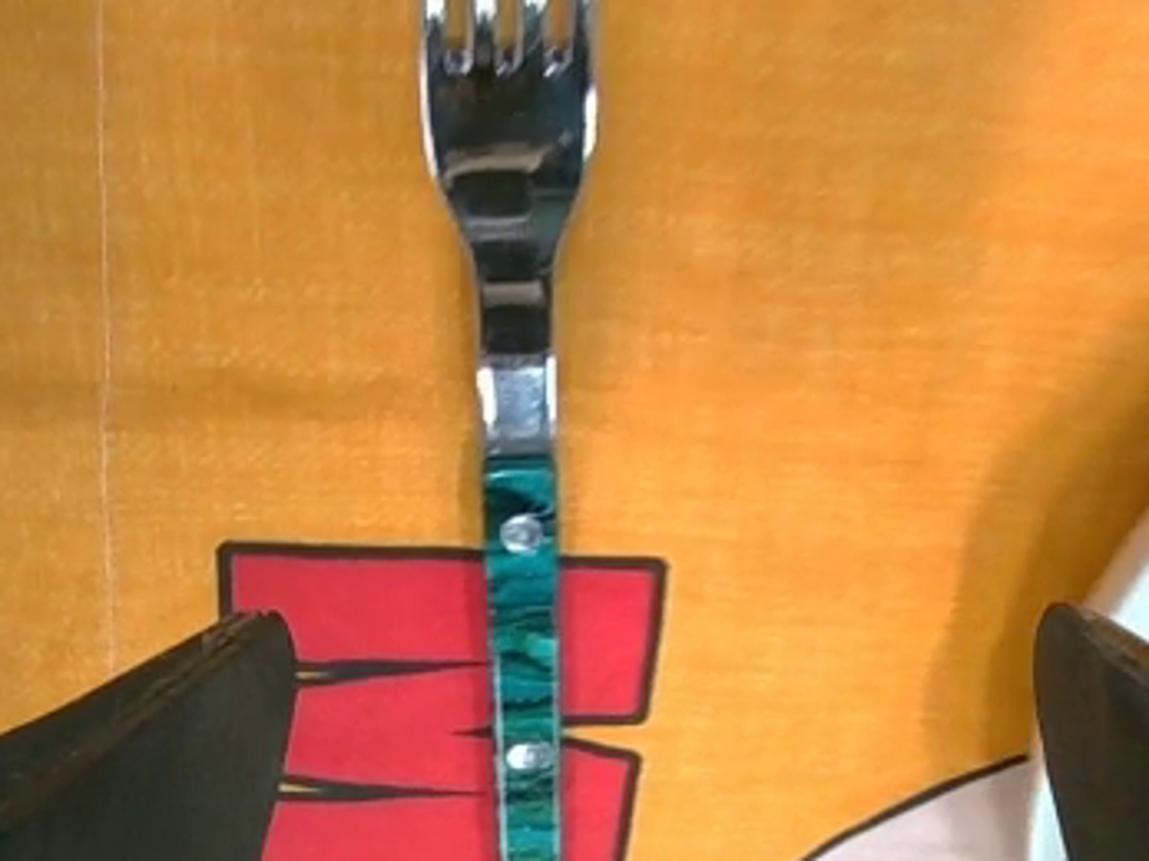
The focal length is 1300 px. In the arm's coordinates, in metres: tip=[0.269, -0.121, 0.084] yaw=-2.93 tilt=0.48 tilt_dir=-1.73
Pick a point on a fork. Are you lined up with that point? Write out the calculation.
Fork: pixel (504, 101)
Going straight down, the gripper lands at: (587, 430)
Error right in the picture ≈ -0.010 m
Error up in the picture ≈ 0.052 m
Picture right, in the arm's axes = (cos(yaw), sin(yaw)) = (cos(-2.93), sin(-2.93)) = (-0.978, -0.210)
Picture up, in the arm's axes = (-sin(yaw), cos(yaw)) = (0.210, -0.978)
Move = error right × picture right + error up × picture up = -0.010 × (-0.978, -0.210) + 0.052 × (0.210, -0.978) = (0.021, -0.049) m
Goal = tip + move = (0.269, -0.121) + (0.021, -0.049) = (0.290, -0.170) m
Distance to move = √(0.021² + (-0.049)²) = 0.053 m
Lined up (within 0.02 m)? 0.053 ≥ 0.02, so no
